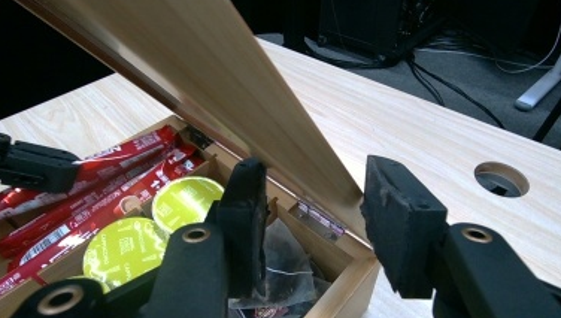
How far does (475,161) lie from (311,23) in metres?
1.582

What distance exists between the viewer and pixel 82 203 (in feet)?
0.811

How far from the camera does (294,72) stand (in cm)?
50.9

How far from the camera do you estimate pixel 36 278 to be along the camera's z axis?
0.202 meters

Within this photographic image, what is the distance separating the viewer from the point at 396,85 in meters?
1.630

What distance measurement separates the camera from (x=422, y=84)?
1631mm

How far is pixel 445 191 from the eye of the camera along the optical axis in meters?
0.319

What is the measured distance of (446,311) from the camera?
0.065 metres

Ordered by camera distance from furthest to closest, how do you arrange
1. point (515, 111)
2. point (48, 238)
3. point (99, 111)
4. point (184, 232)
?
point (515, 111), point (99, 111), point (48, 238), point (184, 232)

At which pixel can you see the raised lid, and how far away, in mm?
[218,93], 56 mm

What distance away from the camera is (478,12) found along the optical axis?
5.330ft

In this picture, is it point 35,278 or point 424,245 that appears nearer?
point 424,245

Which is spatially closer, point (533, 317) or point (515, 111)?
point (533, 317)

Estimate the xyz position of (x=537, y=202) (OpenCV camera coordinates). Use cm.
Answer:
(24.6, 4.1, 30.2)

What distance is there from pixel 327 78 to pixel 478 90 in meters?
1.421

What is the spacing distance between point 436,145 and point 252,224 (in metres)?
0.352

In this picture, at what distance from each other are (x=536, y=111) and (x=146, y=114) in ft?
5.427

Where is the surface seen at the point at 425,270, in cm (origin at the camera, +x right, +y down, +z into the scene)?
(3.3, 2.6, 7.3)
